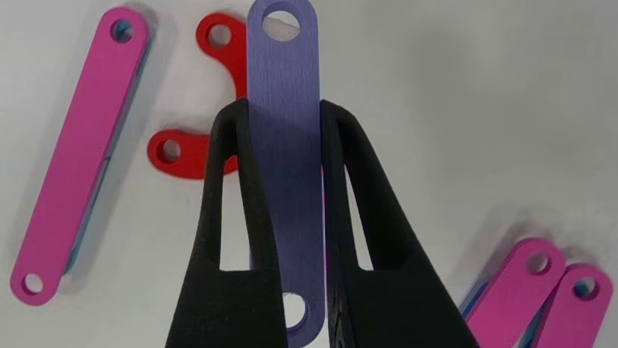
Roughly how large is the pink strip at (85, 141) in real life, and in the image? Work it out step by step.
True size ~ 13.1 cm
Edges: (29, 303), (131, 10)
Apparent size = sqrt((131 - 29)**2 + (303 - 10)**2) = 310 px
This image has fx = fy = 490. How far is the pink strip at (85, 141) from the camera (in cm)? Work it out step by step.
Depth = focal length * true size / apparent size = 490 * 13.1 / 310 = 20.7 cm
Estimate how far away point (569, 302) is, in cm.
18.9
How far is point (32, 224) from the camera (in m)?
0.204
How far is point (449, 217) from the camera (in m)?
0.202
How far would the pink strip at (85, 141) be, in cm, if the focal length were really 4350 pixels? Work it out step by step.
Depth = focal length * true size / apparent size = 4350 * 13.1 / 310 = 183.8 cm
